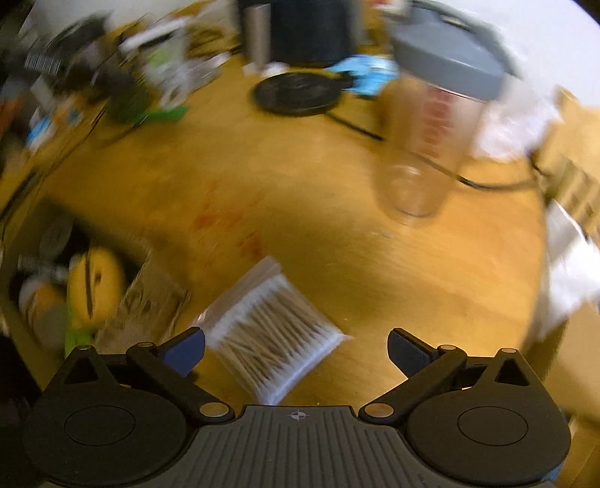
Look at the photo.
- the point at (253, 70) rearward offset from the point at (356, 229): 0.176 m.
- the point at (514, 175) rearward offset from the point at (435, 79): 0.171 m.
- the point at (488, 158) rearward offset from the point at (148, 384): 0.233 m.
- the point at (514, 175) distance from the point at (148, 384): 0.437 m.
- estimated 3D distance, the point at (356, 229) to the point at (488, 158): 0.235 m.
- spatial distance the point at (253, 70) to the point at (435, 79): 0.428 m.
